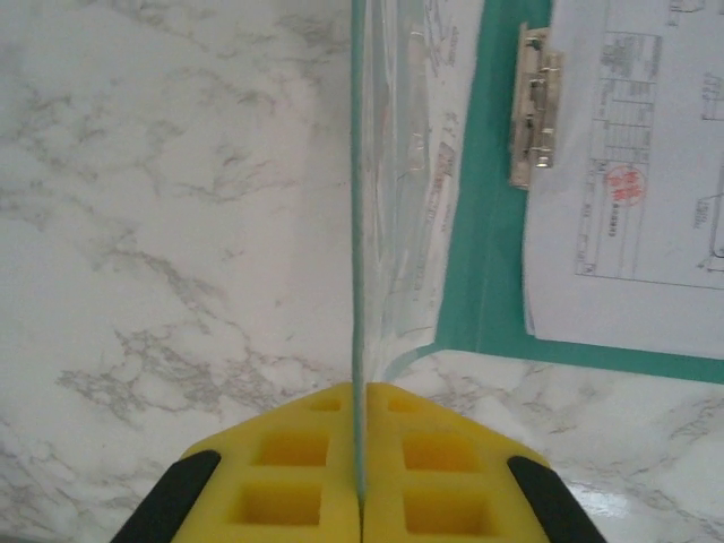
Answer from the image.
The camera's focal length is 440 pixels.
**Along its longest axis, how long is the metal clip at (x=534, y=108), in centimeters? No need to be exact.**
10 centimeters

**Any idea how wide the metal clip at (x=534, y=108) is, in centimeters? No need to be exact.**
3 centimeters

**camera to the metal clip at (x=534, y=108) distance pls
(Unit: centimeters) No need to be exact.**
26 centimeters

